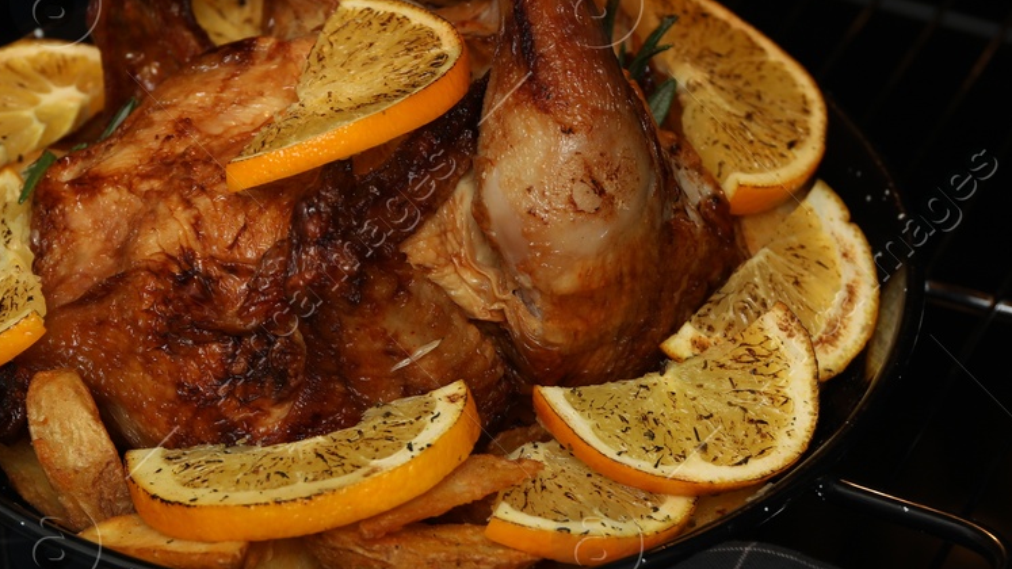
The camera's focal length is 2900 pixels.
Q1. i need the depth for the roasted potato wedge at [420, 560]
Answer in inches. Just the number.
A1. 25.0

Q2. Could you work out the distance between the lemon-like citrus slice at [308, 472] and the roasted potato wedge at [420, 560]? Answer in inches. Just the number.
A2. 1.2

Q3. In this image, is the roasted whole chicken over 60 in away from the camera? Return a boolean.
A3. False

